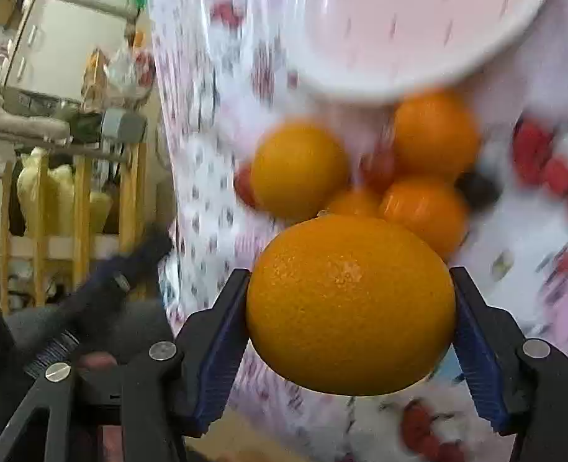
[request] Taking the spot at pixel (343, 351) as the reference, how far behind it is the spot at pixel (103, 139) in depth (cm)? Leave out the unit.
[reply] 198.9
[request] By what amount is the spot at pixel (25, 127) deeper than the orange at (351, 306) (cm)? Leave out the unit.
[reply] 102.8
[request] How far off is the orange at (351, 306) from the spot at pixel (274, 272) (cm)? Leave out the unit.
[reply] 2.2
